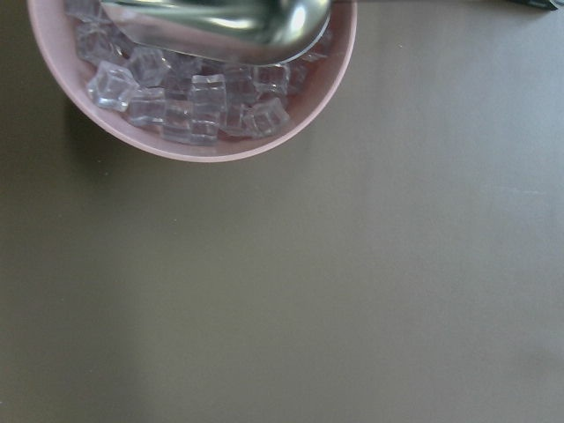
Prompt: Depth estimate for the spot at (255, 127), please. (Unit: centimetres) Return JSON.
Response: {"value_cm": 29.6}

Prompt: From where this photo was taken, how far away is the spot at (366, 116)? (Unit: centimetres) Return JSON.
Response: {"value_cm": 37.4}

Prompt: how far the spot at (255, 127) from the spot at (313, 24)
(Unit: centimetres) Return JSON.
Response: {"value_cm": 8.0}

